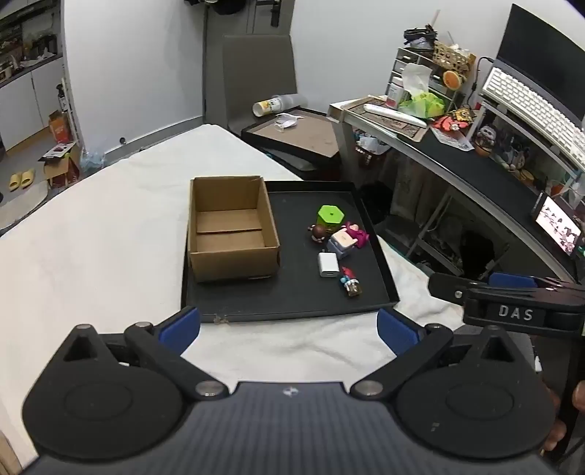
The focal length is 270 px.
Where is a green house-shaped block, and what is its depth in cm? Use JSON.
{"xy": [329, 216], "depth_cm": 57.3}
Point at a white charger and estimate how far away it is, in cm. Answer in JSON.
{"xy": [328, 259], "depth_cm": 53.8}
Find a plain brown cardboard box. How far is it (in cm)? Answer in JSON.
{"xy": [232, 238], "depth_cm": 54.8}
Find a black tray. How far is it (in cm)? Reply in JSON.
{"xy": [297, 292], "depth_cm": 50.2}
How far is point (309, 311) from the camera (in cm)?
45.5
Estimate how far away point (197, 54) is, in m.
1.395
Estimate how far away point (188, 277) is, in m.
0.485
